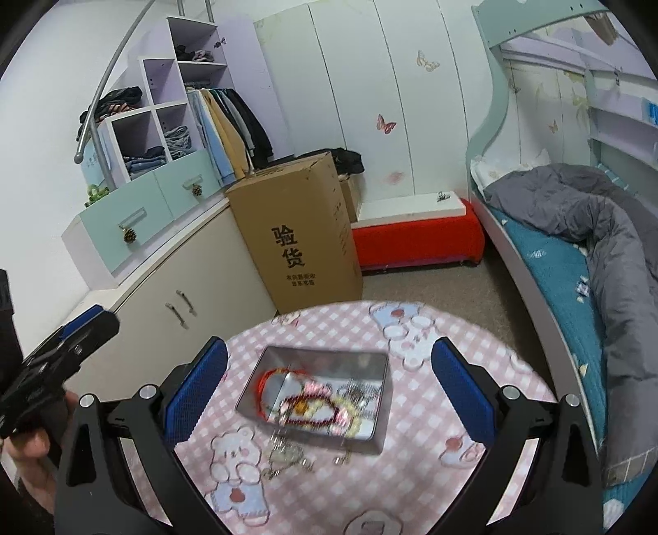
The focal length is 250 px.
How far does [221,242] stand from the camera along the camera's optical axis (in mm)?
1036

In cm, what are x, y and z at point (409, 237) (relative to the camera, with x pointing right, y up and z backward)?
(45.0, 16.8, -134.8)

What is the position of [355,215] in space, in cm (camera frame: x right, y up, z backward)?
(15.8, 30.3, -142.6)

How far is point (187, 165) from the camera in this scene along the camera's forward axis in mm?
940

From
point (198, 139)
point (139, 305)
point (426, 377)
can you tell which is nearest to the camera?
point (426, 377)

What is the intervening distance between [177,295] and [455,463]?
90.3 cm

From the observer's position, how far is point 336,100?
129.7 centimetres

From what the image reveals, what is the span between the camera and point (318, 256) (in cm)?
113.9

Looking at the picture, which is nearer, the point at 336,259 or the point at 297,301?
the point at 336,259

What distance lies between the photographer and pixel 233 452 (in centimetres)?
23.1

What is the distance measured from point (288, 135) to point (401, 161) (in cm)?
72.6

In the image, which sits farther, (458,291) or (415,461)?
(458,291)

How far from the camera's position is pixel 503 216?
3.257ft

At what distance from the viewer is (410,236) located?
1.343 metres

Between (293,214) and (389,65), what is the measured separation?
42.73 inches

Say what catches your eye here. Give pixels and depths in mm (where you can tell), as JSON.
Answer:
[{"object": "pale silver necklace", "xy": [284, 453]}, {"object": "open grey metal tin", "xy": [372, 364], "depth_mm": 253}, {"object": "tall cardboard box", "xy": [296, 231], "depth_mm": 1075}, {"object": "pink checked cloth", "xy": [415, 403], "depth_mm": 237}]

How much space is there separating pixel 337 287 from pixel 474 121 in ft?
4.263

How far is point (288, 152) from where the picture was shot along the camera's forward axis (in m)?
1.480
